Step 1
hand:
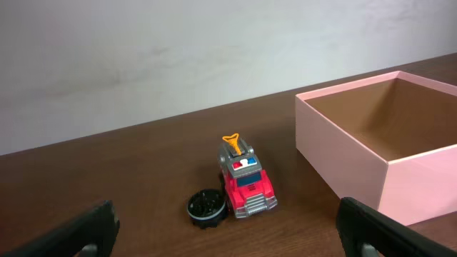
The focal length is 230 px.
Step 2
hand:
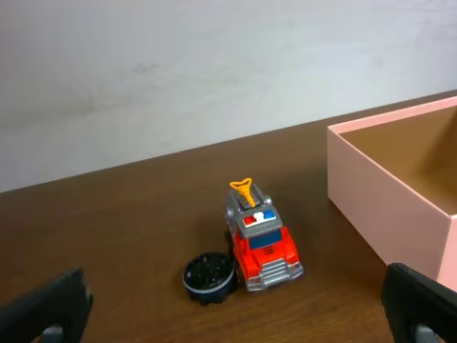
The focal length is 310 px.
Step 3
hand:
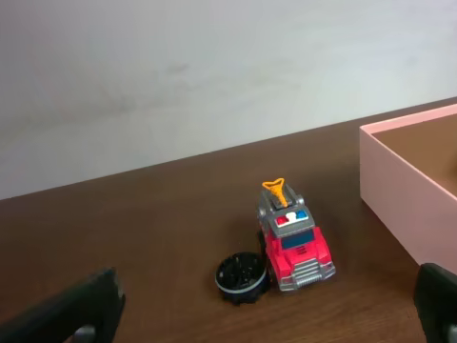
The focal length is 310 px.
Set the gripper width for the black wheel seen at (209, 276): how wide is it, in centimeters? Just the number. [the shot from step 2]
5.2
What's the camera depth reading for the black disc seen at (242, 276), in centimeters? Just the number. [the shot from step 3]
30.3
